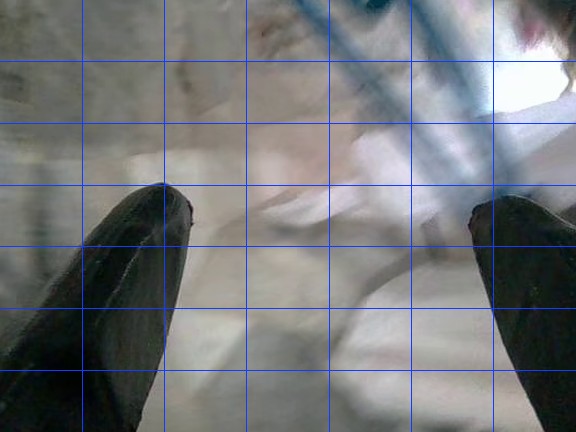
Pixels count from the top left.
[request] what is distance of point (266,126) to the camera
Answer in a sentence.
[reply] I'd say 105.2 centimeters.
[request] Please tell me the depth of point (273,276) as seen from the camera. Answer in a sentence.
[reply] It's 93.7 centimeters away.
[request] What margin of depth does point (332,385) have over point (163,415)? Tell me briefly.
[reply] 17.8 centimeters behind.
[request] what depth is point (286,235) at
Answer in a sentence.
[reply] That's 98.8 centimeters.
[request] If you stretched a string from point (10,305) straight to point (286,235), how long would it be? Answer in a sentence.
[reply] The distance is about 52.4 centimeters.
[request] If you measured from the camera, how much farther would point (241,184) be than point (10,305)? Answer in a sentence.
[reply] My estimate is 29.0 centimeters.
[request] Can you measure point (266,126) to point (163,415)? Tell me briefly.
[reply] Around 63.7 centimeters.
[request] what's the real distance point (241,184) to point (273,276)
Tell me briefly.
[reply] About 20.7 centimeters, straight-line.
